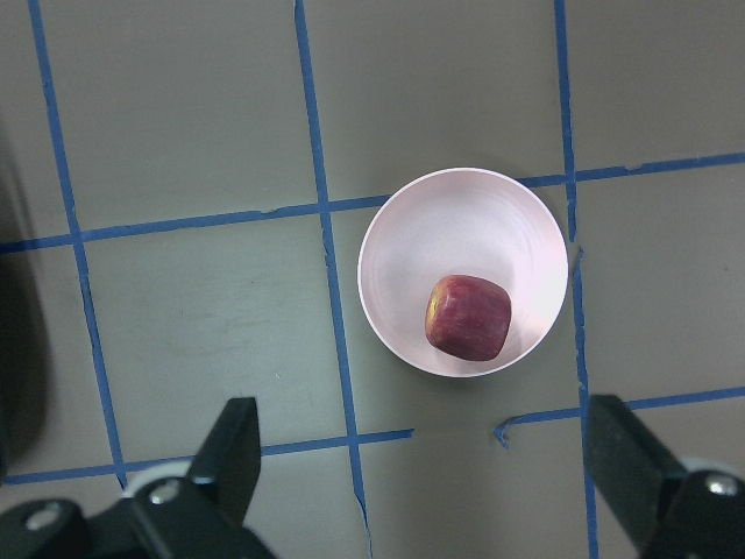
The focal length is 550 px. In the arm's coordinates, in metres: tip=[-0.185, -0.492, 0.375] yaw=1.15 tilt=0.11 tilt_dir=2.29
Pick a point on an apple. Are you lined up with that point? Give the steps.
Apple: pixel (469, 309)
Where the gripper would land: (385, 277)
Error right in the image ≈ 0.068 m
Error up in the image ≈ -0.020 m
Image right, in the arm's axes = (cos(yaw), sin(yaw)) = (cos(1.15), sin(1.15)) = (0.408, 0.913)
Image up, in the arm's axes = (-sin(yaw), cos(yaw)) = (-0.913, 0.408)
Move = error right * image right + error up * image up = 0.068 * (0.408, 0.913) + (-0.020) * (-0.913, 0.408) = (0.046, 0.054) m
Goal = tip + move = (-0.185, -0.492) + (0.046, 0.054) = (-0.139, -0.438) m
Length of the move = sqrt(0.046^2 + 0.054^2) = 0.071 m
Lined up (within 0.02 m)? 0.071 >= 0.02, so no
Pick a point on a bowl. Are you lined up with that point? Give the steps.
Bowl: pixel (472, 221)
Where the gripper would land: (385, 277)
Error right in the image ≈ 0.083 m
Error up in the image ≈ 0.052 m
Image right, in the arm's axes = (cos(yaw), sin(yaw)) = (cos(1.15), sin(1.15)) = (0.408, 0.913)
Image up, in the arm's axes = (-sin(yaw), cos(yaw)) = (-0.913, 0.408)
Move = error right * image right + error up * image up = 0.083 * (0.408, 0.913) + 0.052 * (-0.913, 0.408) = (-0.014, 0.097) m
Goal = tip + move = (-0.185, -0.492) + (-0.014, 0.097) = (-0.199, -0.395) m
Length of the move = sqrt((-0.014)^2 + 0.097^2) = 0.098 m
Lined up (within 0.02 m)? 0.098 >= 0.02, so no
